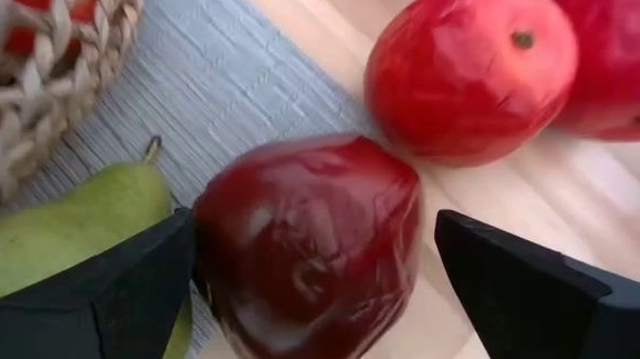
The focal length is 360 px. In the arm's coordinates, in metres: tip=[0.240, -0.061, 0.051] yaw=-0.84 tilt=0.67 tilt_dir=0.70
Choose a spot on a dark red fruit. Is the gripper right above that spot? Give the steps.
Dark red fruit: pixel (307, 241)
Spot straight below the gripper: (322, 222)
Error right in the image ≈ -0.006 m
Error up in the image ≈ -0.007 m
Image right, in the arm's axes = (cos(yaw), sin(yaw)) = (cos(-0.84), sin(-0.84)) = (0.667, -0.745)
Image up, in the arm's axes = (-sin(yaw), cos(yaw)) = (0.745, 0.667)
Move = error right · image right + error up · image up = -0.006 · (0.667, -0.745) + (-0.007) · (0.745, 0.667) = (-0.009, 0.000) m
Target = tip + move = (0.240, -0.061) + (-0.009, 0.000) = (0.231, -0.061) m
Length of the move = √((-0.009)² + 0.000²) = 0.009 m
Lined up (within 0.02 m)? 0.009 < 0.02, so yes
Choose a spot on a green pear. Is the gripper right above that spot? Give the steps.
Green pear: pixel (58, 238)
Spot straight below the gripper: (322, 222)
Error right in the image ≈ -0.080 m
Error up in the image ≈ -0.006 m
Image right, in the arm's axes = (cos(yaw), sin(yaw)) = (cos(-0.84), sin(-0.84)) = (0.667, -0.745)
Image up, in the arm's axes = (-sin(yaw), cos(yaw)) = (0.745, 0.667)
Move = error right · image right + error up · image up = -0.080 · (0.667, -0.745) + (-0.006) · (0.745, 0.667) = (-0.058, 0.056) m
Target = tip + move = (0.240, -0.061) + (-0.058, 0.056) = (0.182, -0.005) m
Length of the move = √((-0.058)² + 0.056²) = 0.081 m
Lined up (within 0.02 m)? 0.081 ≥ 0.02, so no
